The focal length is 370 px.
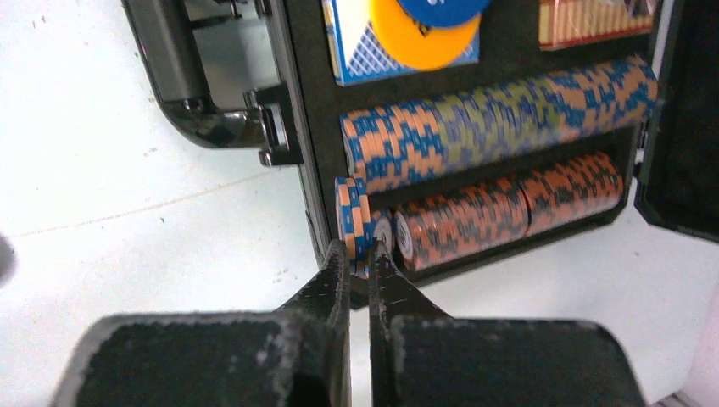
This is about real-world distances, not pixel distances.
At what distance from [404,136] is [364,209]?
0.04 metres

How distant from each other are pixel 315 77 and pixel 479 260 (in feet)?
0.47

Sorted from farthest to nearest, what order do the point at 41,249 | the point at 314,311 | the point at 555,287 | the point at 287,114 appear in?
the point at 555,287 > the point at 41,249 > the point at 287,114 > the point at 314,311

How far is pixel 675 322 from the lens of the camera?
0.43 m

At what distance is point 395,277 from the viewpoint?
10.1 cm

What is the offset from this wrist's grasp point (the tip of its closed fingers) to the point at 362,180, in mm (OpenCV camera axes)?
(1, -28, 7)

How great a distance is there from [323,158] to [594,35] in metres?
0.15

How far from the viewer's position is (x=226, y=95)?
0.19 metres

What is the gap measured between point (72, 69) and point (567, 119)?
239 millimetres

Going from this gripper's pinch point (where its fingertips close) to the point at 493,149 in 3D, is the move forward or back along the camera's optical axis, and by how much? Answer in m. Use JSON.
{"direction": "forward", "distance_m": 0.025}

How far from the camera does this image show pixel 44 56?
0.537 feet

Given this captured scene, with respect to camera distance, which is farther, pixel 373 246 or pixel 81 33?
pixel 81 33

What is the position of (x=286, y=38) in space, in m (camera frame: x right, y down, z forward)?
(-0.030, -0.066, 0.143)

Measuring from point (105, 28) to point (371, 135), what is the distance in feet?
0.44

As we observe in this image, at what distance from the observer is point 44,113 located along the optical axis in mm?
171

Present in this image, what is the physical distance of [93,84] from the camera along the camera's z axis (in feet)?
0.57

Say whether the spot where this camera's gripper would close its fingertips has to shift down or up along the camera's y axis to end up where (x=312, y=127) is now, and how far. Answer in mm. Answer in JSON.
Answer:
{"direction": "up", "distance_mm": 51}

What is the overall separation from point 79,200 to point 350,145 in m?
0.15

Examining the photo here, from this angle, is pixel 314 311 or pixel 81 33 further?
pixel 81 33

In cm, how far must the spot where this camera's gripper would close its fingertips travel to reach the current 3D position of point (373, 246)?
1.7

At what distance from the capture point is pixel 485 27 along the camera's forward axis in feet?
0.55

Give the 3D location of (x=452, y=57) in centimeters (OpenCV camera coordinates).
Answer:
(3.8, -6.3, 15.4)

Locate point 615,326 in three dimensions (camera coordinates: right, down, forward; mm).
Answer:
(272, 131, 389)

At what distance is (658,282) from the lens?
0.39 meters

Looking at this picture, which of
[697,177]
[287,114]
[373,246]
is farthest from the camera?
[697,177]

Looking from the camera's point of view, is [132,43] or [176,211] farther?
[176,211]

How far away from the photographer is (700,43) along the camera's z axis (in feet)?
0.66
